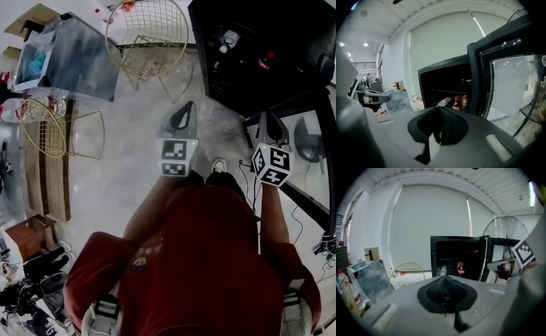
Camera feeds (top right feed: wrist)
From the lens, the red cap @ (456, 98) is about 11.9 inches away.
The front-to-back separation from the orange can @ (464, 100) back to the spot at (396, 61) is 26.2 inches.
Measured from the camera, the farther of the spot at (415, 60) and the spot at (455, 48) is the spot at (415, 60).
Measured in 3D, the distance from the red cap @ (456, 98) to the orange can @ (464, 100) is 6.2 inches.
